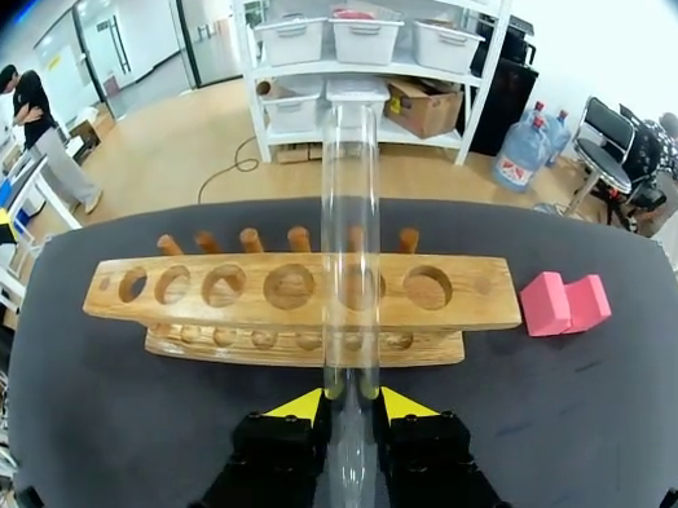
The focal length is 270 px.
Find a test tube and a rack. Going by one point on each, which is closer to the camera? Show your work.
Test tube: pixel (352, 278), depth: about 9.5 cm
Rack: pixel (268, 138), depth: about 125.0 cm
Depths: 9.5 < 125.0
Closer to the camera: test tube
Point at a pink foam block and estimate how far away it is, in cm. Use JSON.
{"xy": [585, 294], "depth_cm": 18.0}
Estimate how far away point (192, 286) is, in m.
0.11
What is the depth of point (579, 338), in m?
0.20
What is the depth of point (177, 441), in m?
0.15
